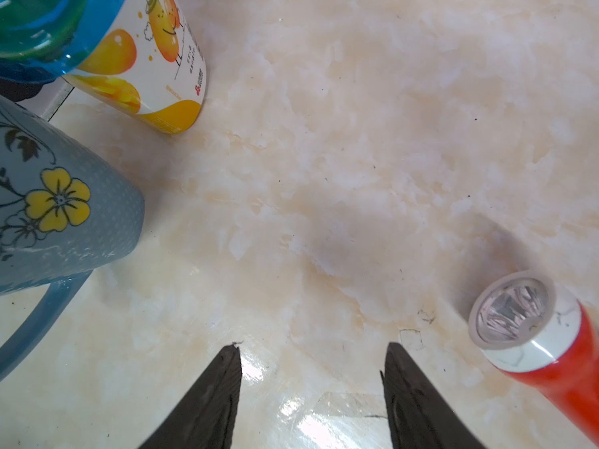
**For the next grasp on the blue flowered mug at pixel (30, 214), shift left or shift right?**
For the blue flowered mug at pixel (30, 214), it's left.

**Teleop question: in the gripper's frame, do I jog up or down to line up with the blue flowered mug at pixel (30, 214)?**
In the gripper's frame, pointing straight at the blue flowered mug at pixel (30, 214) requires the gripper to move up.

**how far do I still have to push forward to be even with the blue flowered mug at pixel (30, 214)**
Something like 2.5 centimeters.

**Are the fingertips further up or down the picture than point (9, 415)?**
The fingertips are further up in the picture.

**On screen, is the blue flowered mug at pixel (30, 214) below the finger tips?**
No.

